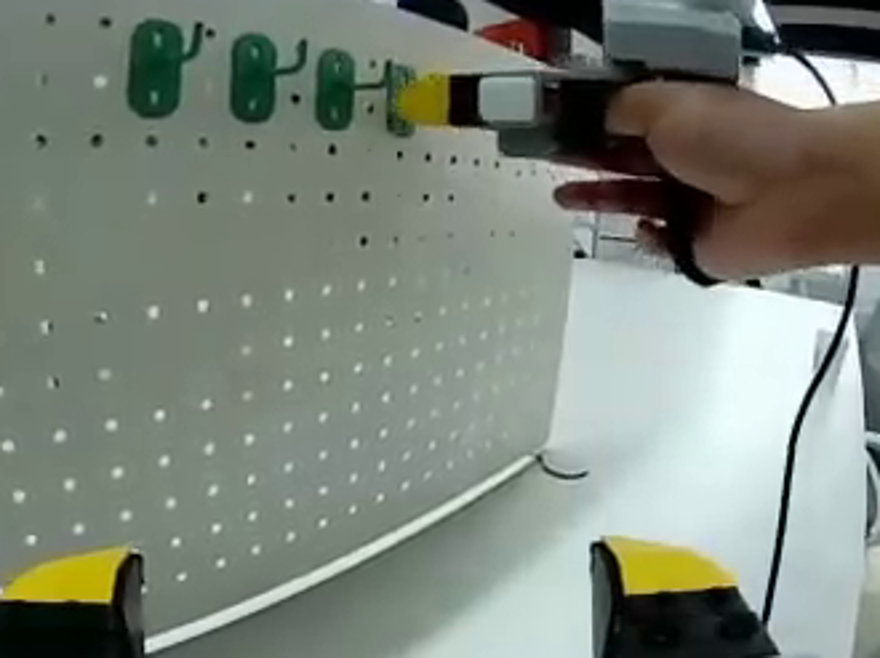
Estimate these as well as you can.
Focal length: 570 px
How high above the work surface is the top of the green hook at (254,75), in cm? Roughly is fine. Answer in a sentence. Measured up from the work surface, the highest point of the green hook at (254,75) is at 34cm.
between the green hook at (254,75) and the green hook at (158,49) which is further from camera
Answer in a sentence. Between the green hook at (158,49) and the green hook at (254,75), the one that lies farther from the camera is the green hook at (254,75).
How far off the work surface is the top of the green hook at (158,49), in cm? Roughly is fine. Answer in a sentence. Measured up from the work surface, the highest point of the green hook at (158,49) is at 34cm.
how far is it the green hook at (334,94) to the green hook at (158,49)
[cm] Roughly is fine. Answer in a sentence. The distance separating the green hook at (334,94) and the green hook at (158,49) is roughly 10cm.
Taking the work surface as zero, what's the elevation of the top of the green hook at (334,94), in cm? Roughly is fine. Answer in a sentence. The top of the green hook at (334,94) is 33cm above the work surface.
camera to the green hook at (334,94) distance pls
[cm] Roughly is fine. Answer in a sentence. The picture puts the green hook at (334,94) at a depth of 29cm.
